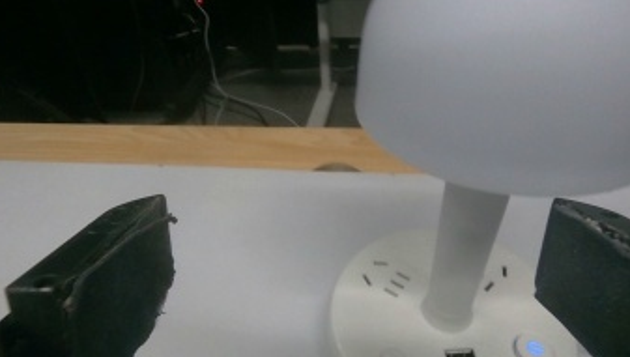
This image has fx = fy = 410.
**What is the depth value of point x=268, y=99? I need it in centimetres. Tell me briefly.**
Looks like 184.1 centimeters.

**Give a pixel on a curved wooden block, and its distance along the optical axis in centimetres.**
I can't spot any curved wooden block.

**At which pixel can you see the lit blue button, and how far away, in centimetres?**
x=531, y=348, 18.2 centimeters

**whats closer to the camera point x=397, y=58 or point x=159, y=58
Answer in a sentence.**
The closer one is point x=397, y=58.

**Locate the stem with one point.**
x=464, y=249

